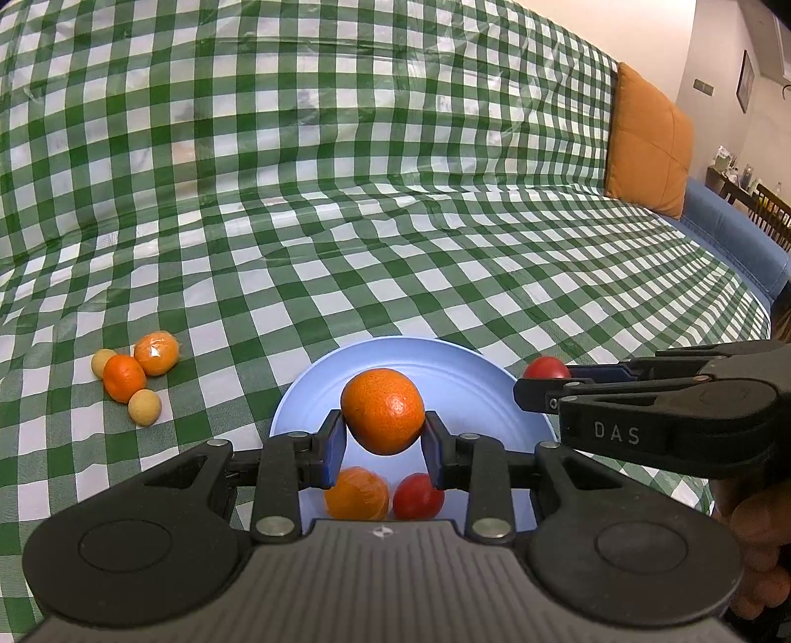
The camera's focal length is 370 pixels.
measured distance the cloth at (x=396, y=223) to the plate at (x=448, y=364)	0.250 metres
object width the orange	0.031 metres
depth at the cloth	0.479 metres
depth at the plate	0.302 metres
